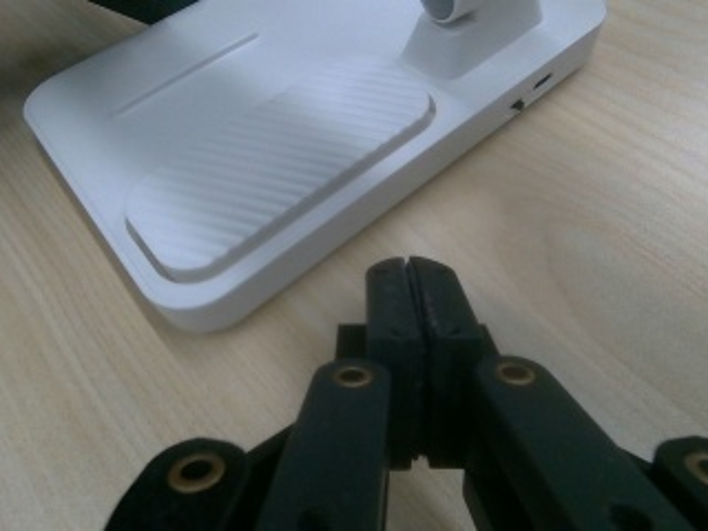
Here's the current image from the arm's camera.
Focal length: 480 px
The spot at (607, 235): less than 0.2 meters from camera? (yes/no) Yes.
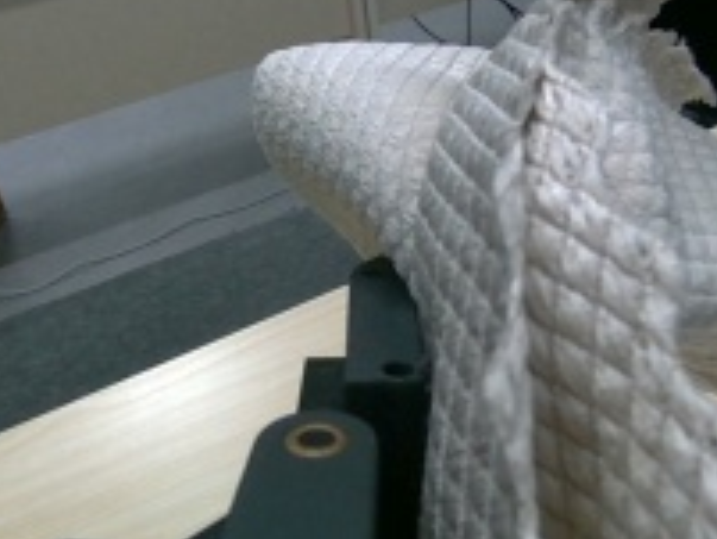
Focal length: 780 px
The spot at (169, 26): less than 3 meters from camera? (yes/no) Yes.
